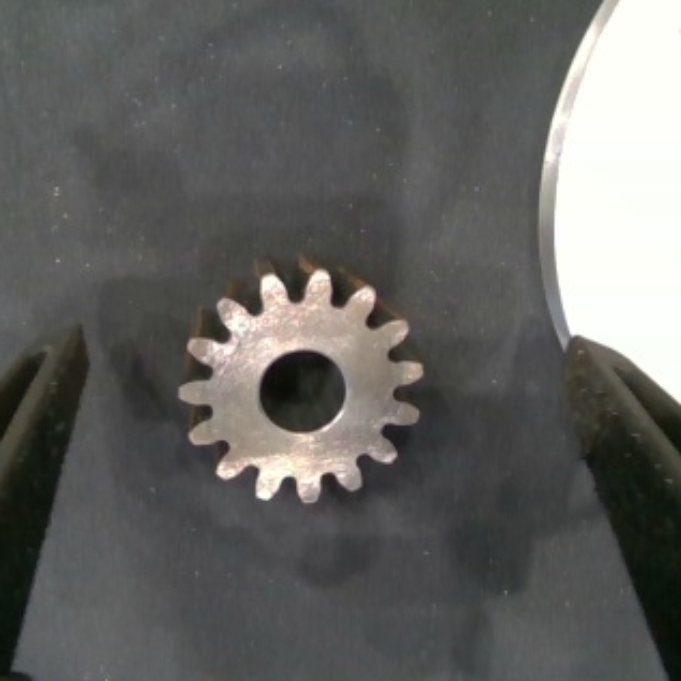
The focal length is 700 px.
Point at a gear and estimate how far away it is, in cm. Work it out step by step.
Location: (297, 327)
Edge pixels: (220, 301), (364, 454)
Apparent size = √((364 − 220)² + (454 − 301)²) = 210 px
Actual size ≈ 3.8 cm
Distance = focal length × actual size / apparent size = 700 × 3.8 / 210 = 12.7 cm
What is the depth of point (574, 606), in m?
0.168
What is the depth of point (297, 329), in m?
0.119
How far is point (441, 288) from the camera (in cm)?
14.3
